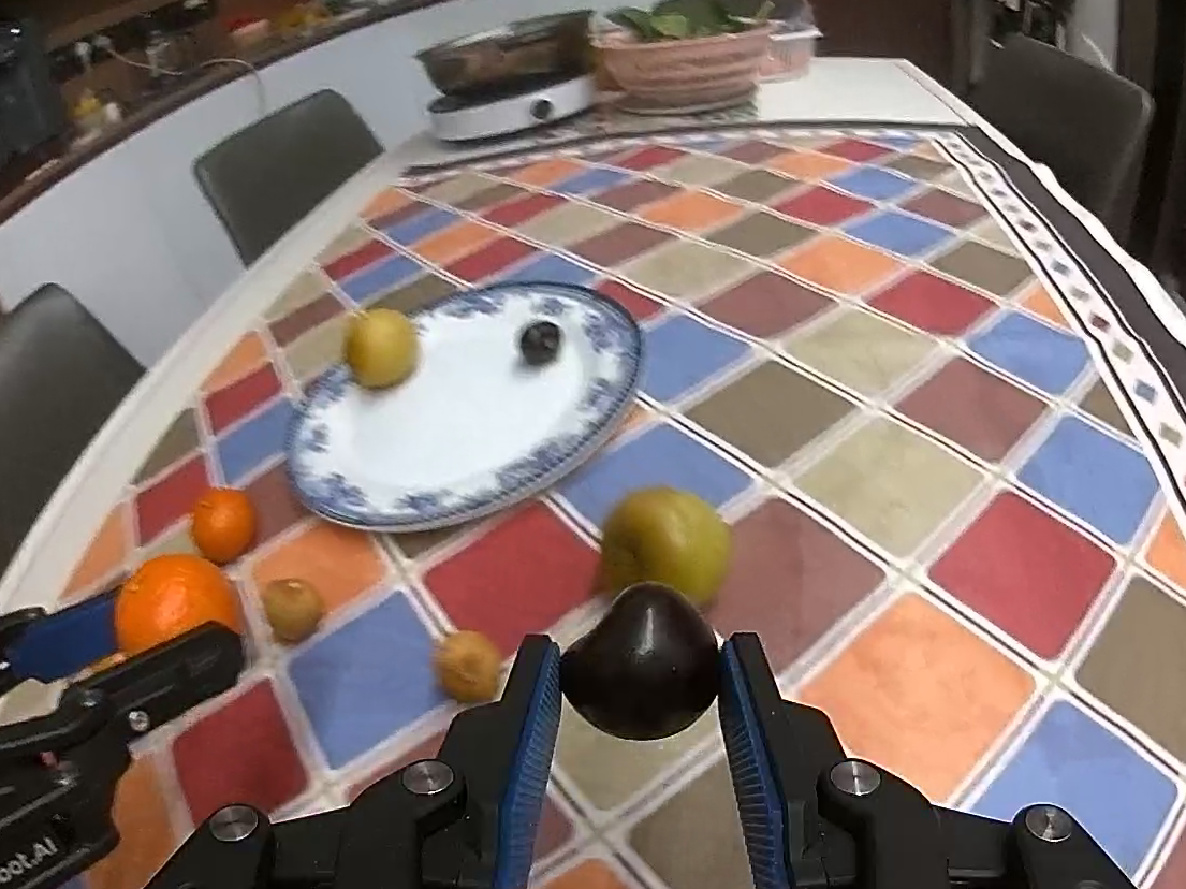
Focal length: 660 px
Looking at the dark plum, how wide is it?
0.028 m
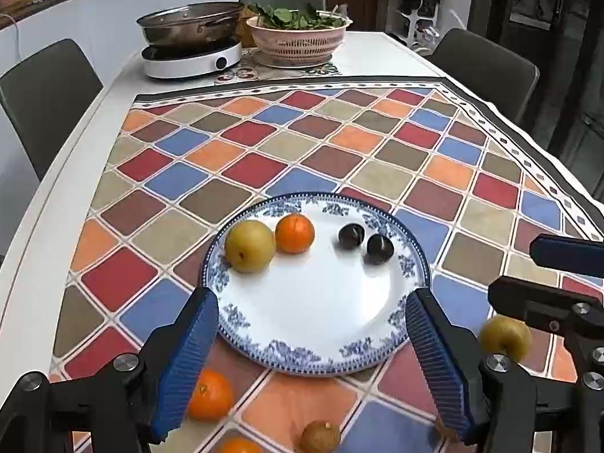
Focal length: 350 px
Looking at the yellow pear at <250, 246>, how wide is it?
0.049 m
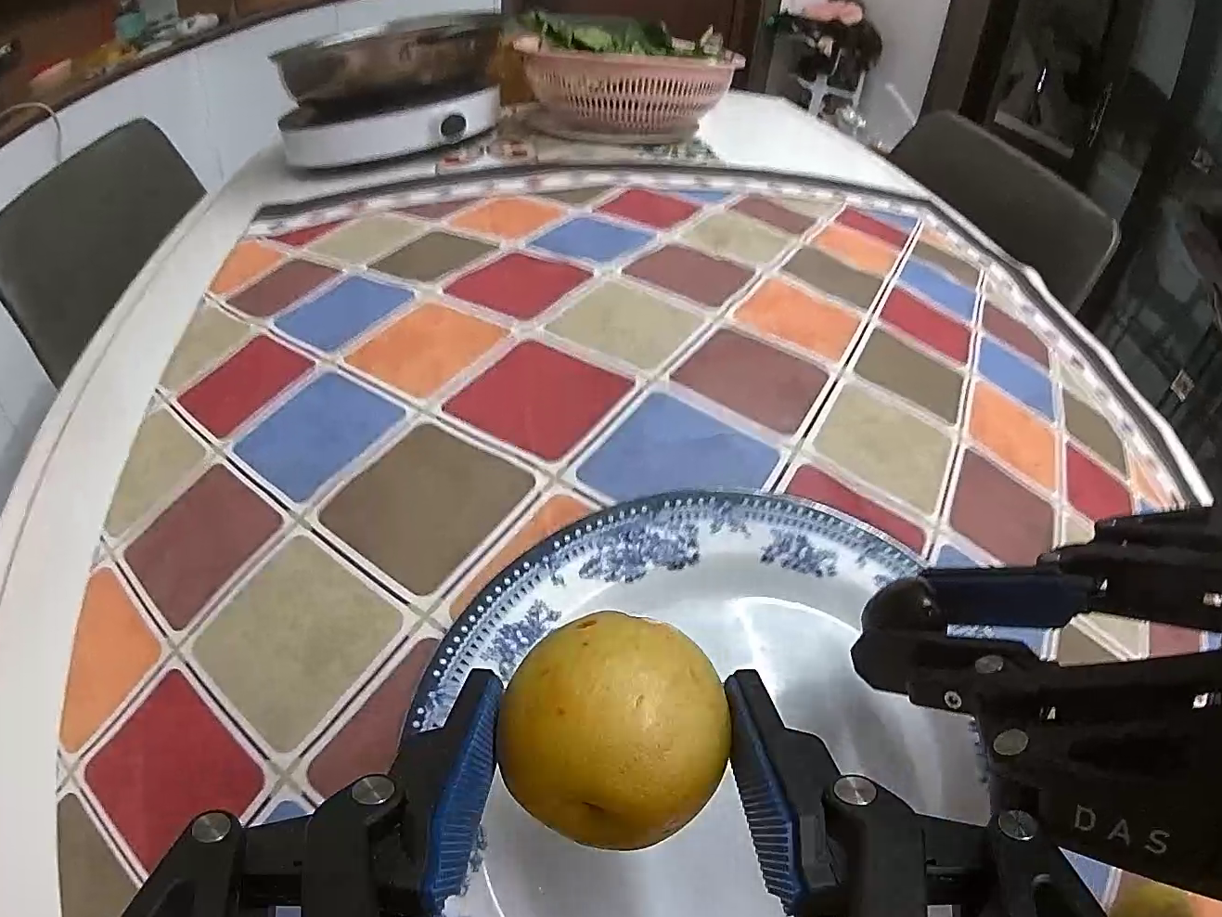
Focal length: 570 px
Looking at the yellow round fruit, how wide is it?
0.043 m
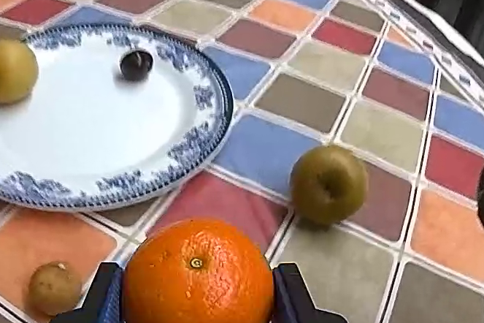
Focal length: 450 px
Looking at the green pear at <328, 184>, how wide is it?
0.047 m
